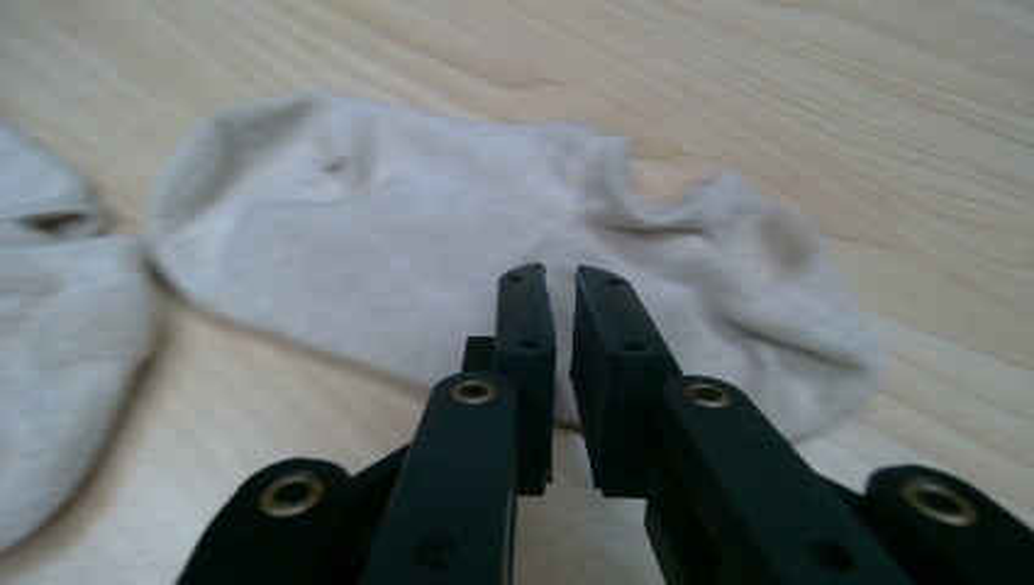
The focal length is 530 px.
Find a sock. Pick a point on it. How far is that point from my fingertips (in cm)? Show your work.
Where the fingertips would meet: pixel (557, 333), depth ~ 11.2 cm
Sock: pixel (349, 213), depth ~ 13.7 cm
Forward = object depth - fingertip depth = 13.7 - 11.2 = 2.5 cm
Right of the fingertips ~ -5.2 cm
Down from the fingertips ~ -2.9 cm
Straight-line distance = sqrt(forward**2 + right**2 + down**2) = sqrt(2.5**2 + (-5.2)**2 + (-2.9)**2) = 6.5 cm
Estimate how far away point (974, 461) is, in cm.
11.8
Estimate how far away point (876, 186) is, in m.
0.157
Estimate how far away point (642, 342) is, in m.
0.077
